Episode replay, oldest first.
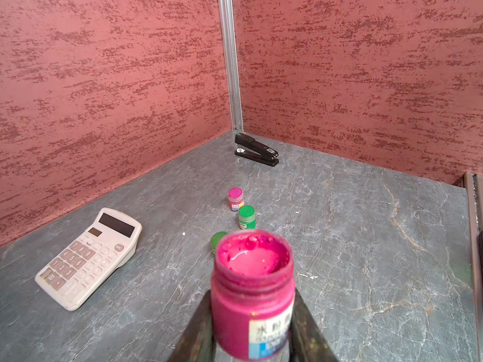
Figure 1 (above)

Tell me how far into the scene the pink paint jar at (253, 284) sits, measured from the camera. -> I'd estimate 0.06 meters.
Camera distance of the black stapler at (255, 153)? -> It's roughly 0.62 meters from the lens.
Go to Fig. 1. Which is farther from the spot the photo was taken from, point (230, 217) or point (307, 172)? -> Point (307, 172) is the farther one.
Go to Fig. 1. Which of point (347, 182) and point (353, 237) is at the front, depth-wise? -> It looks like point (353, 237) is nearer.
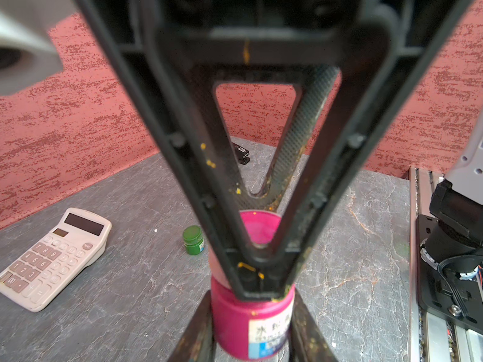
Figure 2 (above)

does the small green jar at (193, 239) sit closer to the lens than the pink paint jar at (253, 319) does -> No
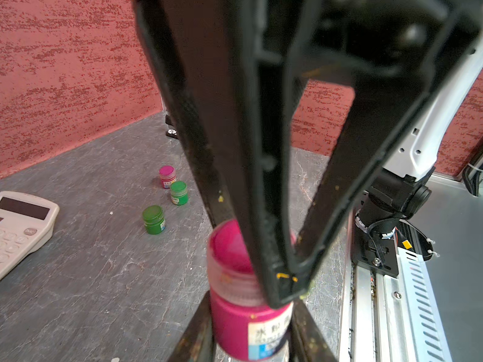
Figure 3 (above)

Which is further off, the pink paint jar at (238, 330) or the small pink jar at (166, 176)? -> The small pink jar is further.
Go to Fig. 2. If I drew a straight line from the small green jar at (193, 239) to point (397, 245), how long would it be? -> Looks like 0.36 meters.
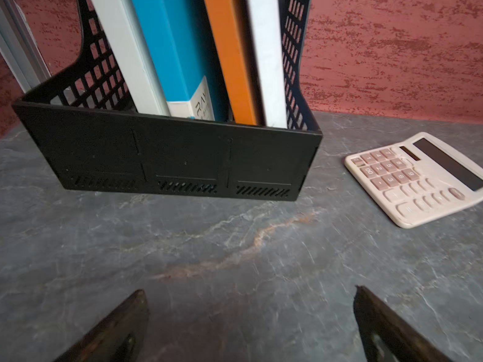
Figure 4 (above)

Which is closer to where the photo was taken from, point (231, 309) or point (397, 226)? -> Looks like point (231, 309).
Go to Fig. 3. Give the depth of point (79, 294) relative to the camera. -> 0.29 meters.
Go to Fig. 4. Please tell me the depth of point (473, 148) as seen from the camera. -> Approximately 0.39 meters.
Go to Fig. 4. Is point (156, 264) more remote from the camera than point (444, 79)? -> No
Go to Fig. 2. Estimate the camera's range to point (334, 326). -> I'd say 0.27 meters.
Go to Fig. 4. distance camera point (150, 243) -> Somewhere near 0.19 meters.
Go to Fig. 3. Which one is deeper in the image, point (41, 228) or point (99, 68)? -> Point (99, 68) is deeper.
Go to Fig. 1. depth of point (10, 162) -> The camera is 0.44 meters from point (10, 162).
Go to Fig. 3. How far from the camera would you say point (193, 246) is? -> 0.36 meters, roughly.
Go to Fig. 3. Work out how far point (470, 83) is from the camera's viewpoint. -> Depth: 0.21 meters.
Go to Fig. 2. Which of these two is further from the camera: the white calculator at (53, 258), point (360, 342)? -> That's the white calculator at (53, 258).
